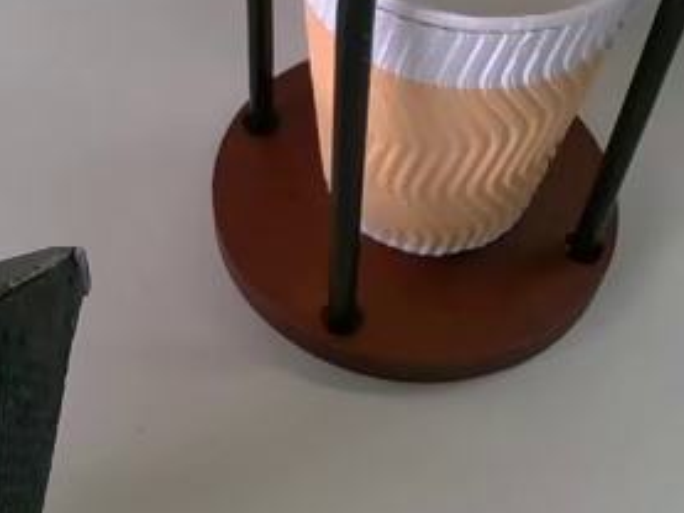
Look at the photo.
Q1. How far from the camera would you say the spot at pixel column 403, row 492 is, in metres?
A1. 0.209 m

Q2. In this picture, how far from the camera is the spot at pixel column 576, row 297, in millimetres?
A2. 227 mm

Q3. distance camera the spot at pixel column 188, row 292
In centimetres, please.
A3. 23.1 cm

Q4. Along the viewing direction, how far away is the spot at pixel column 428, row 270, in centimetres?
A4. 22.7 cm

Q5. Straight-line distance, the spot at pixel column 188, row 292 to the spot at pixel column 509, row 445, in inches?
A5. 3.2 in

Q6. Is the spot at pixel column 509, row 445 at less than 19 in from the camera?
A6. Yes

